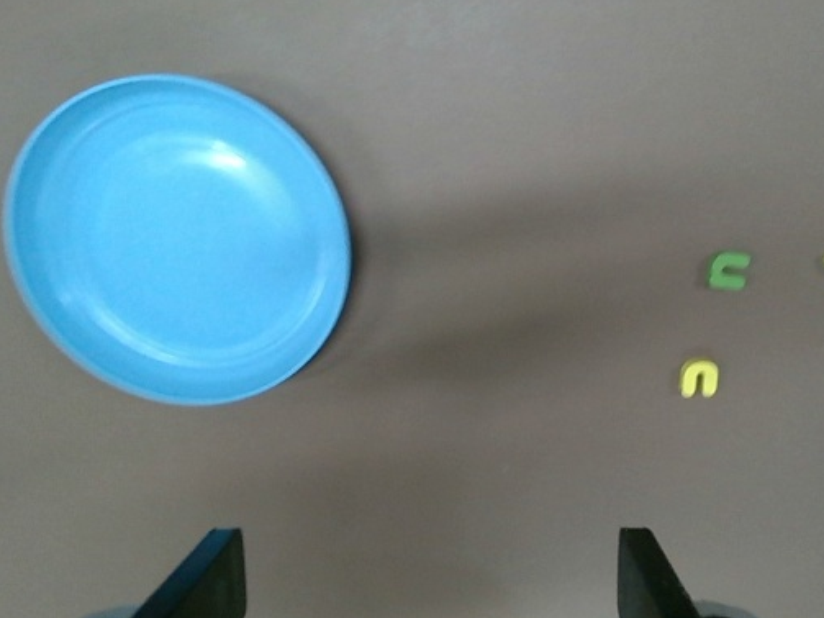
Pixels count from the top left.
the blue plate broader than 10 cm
Yes.

